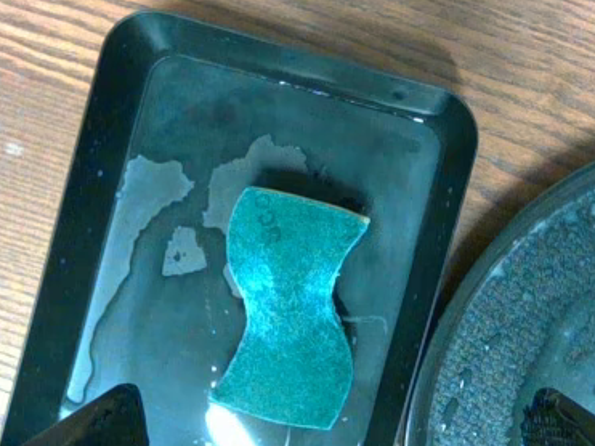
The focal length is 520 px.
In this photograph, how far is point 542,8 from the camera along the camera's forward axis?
11.34 inches

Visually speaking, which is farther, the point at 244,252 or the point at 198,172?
the point at 198,172

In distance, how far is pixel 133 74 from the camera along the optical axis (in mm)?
286

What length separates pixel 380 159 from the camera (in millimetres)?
290

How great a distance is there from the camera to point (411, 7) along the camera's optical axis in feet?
0.961

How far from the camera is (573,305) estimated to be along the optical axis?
0.281m

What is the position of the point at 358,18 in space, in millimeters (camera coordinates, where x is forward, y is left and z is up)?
(294, -35, 116)

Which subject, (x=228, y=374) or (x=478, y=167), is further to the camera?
(x=478, y=167)

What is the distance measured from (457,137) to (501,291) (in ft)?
0.294

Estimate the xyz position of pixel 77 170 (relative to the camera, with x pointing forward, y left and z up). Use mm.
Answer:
(262, 107, 25)

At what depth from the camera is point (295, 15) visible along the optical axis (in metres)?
0.296

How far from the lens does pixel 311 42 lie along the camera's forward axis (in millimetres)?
296

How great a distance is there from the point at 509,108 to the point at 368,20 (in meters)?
0.095

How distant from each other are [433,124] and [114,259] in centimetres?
19.2

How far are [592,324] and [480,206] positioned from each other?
0.092 meters

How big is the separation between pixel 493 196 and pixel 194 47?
0.606ft

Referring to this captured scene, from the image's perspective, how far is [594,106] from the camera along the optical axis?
0.286 m

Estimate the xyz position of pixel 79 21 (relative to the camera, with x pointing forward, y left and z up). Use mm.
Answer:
(303, 122, 113)

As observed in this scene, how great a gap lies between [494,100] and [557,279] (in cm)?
10.7

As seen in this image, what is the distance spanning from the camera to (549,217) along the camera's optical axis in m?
0.281

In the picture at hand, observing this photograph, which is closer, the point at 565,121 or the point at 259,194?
the point at 259,194
